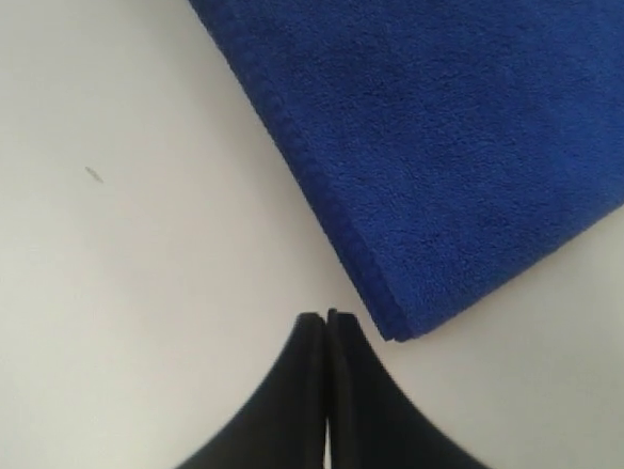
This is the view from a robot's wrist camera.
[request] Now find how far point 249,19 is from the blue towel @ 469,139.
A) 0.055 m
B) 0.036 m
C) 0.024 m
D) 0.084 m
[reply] D
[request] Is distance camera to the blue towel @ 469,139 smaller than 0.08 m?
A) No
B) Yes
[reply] A
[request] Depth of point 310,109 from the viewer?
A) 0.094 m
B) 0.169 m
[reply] B
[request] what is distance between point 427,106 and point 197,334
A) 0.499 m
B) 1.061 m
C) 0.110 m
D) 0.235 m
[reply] C
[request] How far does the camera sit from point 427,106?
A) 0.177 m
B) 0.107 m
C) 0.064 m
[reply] A
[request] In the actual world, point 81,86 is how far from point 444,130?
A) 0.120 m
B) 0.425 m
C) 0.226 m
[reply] A
